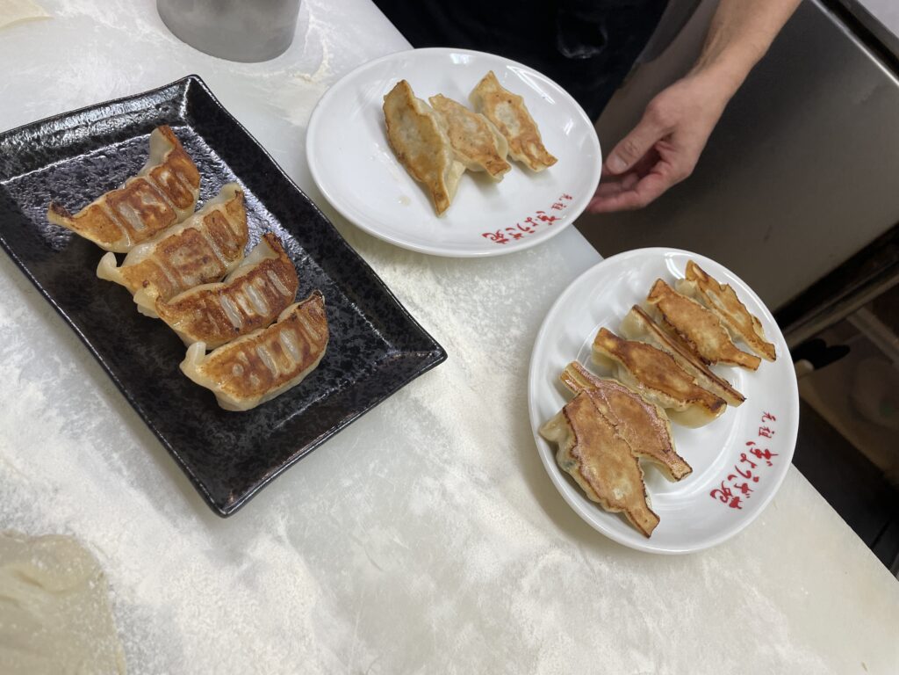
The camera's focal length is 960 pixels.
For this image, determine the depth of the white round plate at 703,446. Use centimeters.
From where the picture was taken, the white round plate at 703,446 is about 60.8 cm away.

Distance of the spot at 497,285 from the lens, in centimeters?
The camera sees the spot at 497,285 at a depth of 64.0 cm.

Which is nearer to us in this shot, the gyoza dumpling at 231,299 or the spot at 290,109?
Of the two, the gyoza dumpling at 231,299 and the spot at 290,109, the one nearest the camera is the gyoza dumpling at 231,299.

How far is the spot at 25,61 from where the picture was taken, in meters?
Relative to the camera, the spot at 25,61 sits at a depth of 0.605 m.

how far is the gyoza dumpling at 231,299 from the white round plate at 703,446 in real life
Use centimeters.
The straight-line distance between the white round plate at 703,446 and the gyoza dumpling at 231,299 is 30.5 cm.

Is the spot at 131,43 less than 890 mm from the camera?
Yep.

